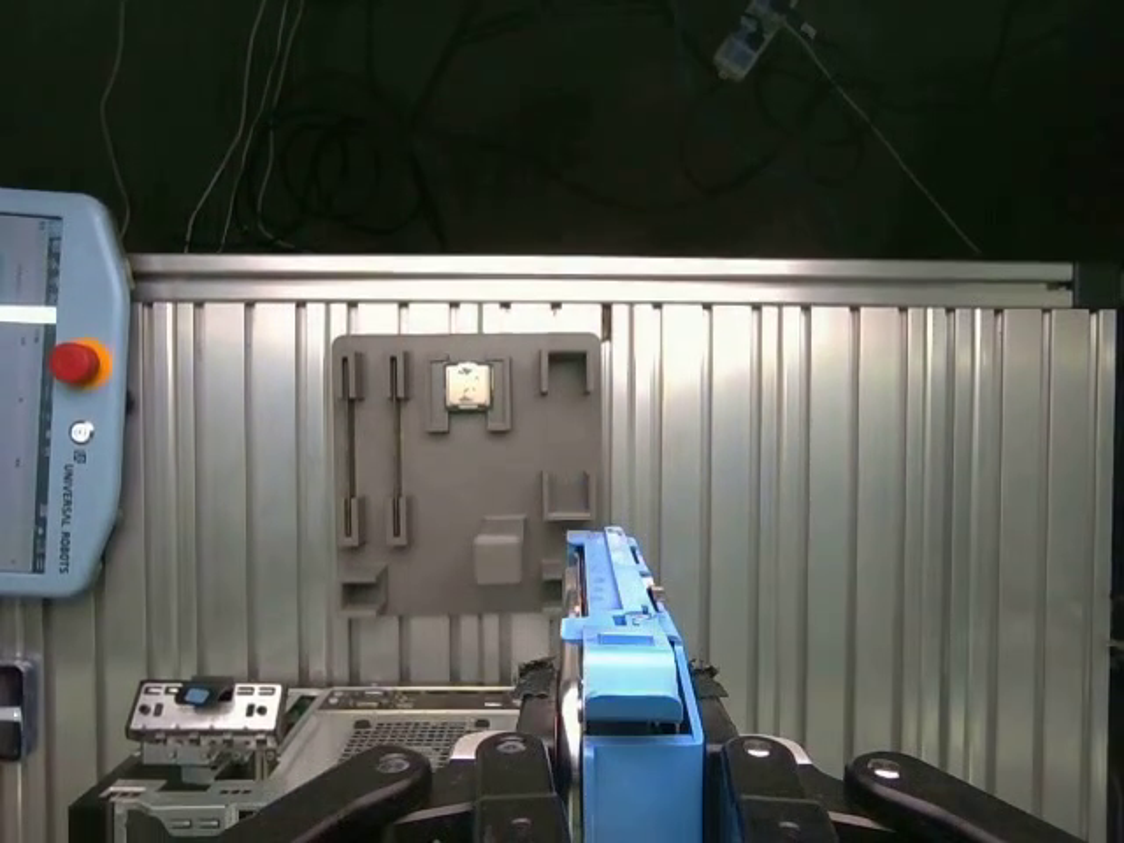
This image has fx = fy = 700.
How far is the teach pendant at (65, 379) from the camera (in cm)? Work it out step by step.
Physical size ≈ 29.4 cm
Edge pixels: (65, 194), (65, 598)
Apparent size = 598 - 194 = 404 px
Distance = focal length × physical size / apparent size = 700 × 29.4 / 404 = 50.9 cm
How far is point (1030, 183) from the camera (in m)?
1.41
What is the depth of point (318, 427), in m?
0.54
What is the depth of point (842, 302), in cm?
55.3
